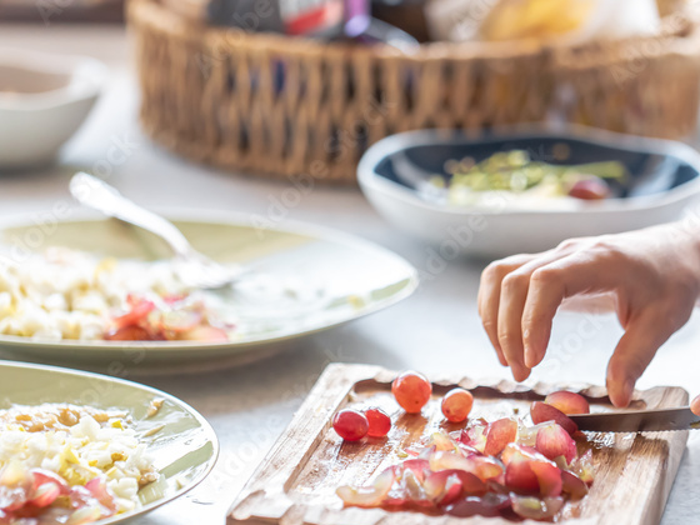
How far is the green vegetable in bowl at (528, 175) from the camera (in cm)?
146.2
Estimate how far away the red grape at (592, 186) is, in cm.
142.7
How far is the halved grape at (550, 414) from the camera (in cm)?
112.6
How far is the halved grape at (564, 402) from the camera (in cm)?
113.8
